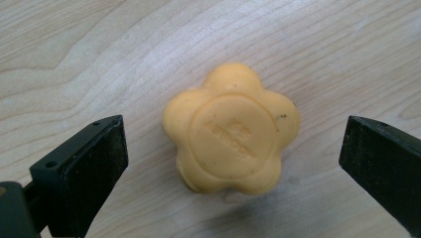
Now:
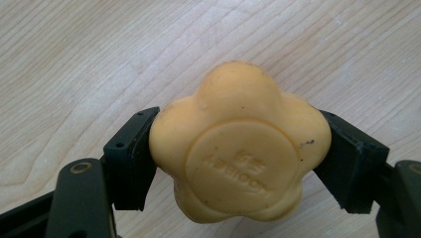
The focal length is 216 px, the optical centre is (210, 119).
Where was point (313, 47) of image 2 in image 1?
out of view
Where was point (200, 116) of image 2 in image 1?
moved
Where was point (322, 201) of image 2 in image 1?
hidden
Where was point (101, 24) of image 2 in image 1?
out of view
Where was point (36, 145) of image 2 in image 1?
[79, 27]
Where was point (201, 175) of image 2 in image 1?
moved
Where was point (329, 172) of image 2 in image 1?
on the gripper
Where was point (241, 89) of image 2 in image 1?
moved
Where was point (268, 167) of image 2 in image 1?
moved
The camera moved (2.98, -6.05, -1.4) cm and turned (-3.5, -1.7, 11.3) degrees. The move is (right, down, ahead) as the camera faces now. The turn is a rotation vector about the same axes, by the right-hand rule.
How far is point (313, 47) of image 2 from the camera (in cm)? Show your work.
In image 1: out of view, so can't triangulate
Depth by eye ≈ 12.4 cm
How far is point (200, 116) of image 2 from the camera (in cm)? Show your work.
In image 1: it moved, so can't triangulate
Depth by eye ≈ 5.8 cm
